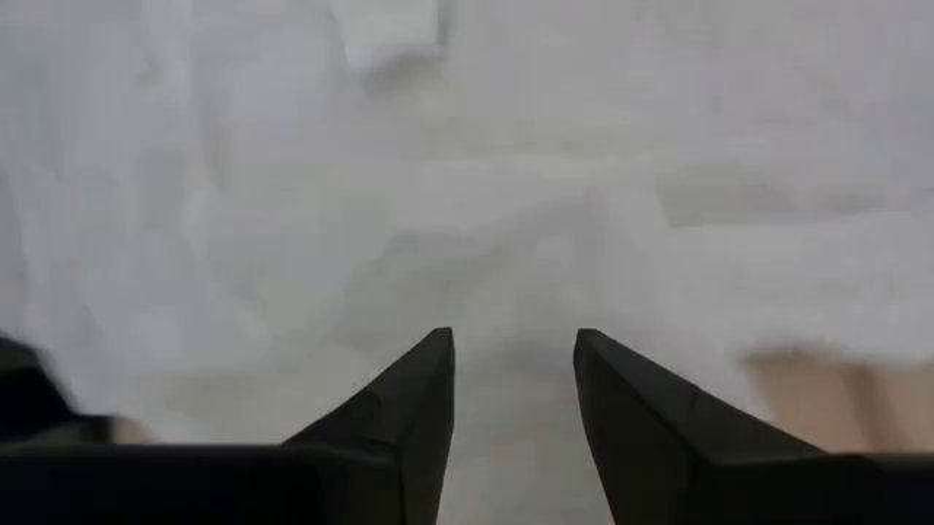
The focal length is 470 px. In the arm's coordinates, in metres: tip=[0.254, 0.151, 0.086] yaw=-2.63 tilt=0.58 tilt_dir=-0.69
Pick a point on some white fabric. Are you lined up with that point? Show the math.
White fabric: pixel (584, 191)
Spot straight below the gripper: (543, 347)
Error right in the picture: about 0.019 m
Error up in the picture: about 0.066 m
Picture right, in the arm's axes = (cos(yaw), sin(yaw)) = (cos(-2.63), sin(-2.63)) = (-0.872, -0.490)
Picture up, in the arm's axes = (-sin(yaw), cos(yaw)) = (0.490, -0.872)
Move = error right * picture right + error up * picture up = 0.019 * (-0.872, -0.490) + 0.066 * (0.490, -0.872) = (0.016, -0.067) m
New position = tip + move = (0.254, 0.151) + (0.016, -0.067) = (0.270, 0.084) m
Length of the move = sqrt(0.016^2 + (-0.067)^2) = 0.069 m
Lined up (within 0.02 m)? 0.069 >= 0.02, so no
